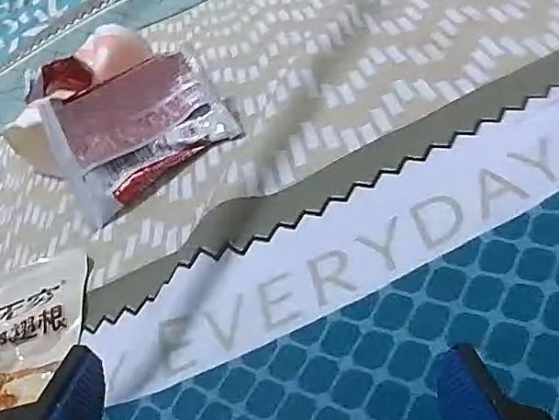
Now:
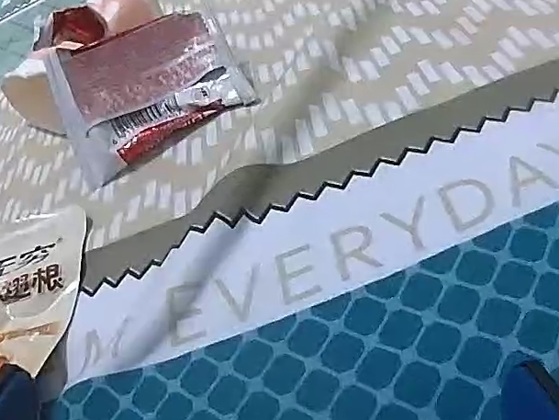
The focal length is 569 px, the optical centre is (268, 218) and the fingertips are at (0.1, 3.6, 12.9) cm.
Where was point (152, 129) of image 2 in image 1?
[145, 169]
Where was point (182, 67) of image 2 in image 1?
[170, 107]
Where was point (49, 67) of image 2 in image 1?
[44, 117]
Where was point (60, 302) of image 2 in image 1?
[63, 341]
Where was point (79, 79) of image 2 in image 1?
[73, 126]
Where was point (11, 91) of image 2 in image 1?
[14, 140]
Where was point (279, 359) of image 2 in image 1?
[261, 385]
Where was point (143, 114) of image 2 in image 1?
[136, 155]
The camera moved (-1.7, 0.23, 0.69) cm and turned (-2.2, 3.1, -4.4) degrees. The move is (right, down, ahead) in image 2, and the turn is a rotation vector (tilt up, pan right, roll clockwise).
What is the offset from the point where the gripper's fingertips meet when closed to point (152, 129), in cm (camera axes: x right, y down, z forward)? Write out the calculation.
Same point in image 1: (145, 169)
Lens distortion: small
With the camera's turn undone = (145, 169) rotated by (2.2, -3.1, 4.4) degrees = (117, 135)
Disparity in x = 117 - 152 = -35 px
Pixels from centre = 117 - 268 = -151 px
Depth = (focal length · move right - pixels from centre · move ahead) / disparity = (569 · (-1.7) - (-151) · 0.69) / (-35) = (-967.3 - (-104.19)) / (-35) = -863.11 / (-35) = 24.7 cm
Right of the camera = (x - centre x) · depth / focal length = (152 - 268) · 24.7 / 569 = -5.0 cm
Down from the camera = (y - centre y) · depth / focal length = (129 - 218) · 24.7 / 569 = -3.9 cm
From the fingertips = (right, down, depth) - fingertips = (-5.0, -3.9, 24.7) - (0.1, 3.6, 12.9) = (-5.1, -7.5, 11.8) cm
Between the fingers? no
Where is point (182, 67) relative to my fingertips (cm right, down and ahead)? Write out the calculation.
Same point in image 1: (170, 107)
Lens distortion: small
With the camera's turn undone = (170, 107) rotated by (2.2, -3.1, 4.4) degrees = (147, 74)
Disparity in x = 147 - 182 = -35 px
Pixels from centre = 147 - 268 = -121 px
Depth = (focal length · move right - pixels from centre · move ahead) / disparity = (569 · (-1.7) - (-121) · 0.69) / (-35) = (-967.3 - (-83.49)) / (-35) = -883.81 / (-35) = 25.3 cm
Right of the camera ≈ -3.9 cm
Down from the camera ≈ -6.9 cm
From the fingertips = (right, down, depth) - fingertips = (-3.9, -6.9, 25.3) - (0.1, 3.6, 12.9) = (-4.0, -10.5, 12.4) cm
Between the fingers? no
